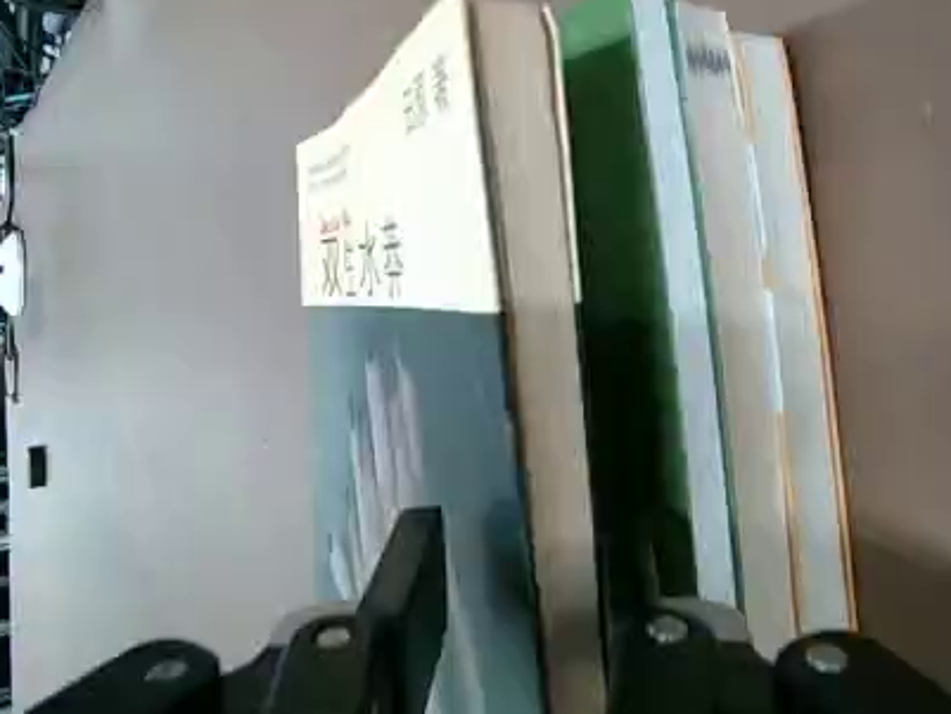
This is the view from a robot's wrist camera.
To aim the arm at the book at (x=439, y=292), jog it 0.016 m to the left and 0.042 m up.
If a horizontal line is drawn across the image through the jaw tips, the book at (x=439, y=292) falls above it.
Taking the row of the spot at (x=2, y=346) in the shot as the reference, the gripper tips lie below it.
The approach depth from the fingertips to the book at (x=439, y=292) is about 0.011 m.
